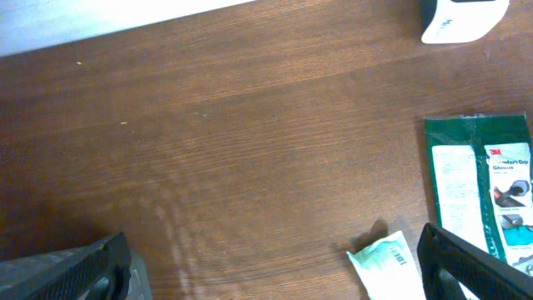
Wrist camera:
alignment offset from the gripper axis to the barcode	0.167 metres to the right, 0.199 metres down
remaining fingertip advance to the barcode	0.180 metres
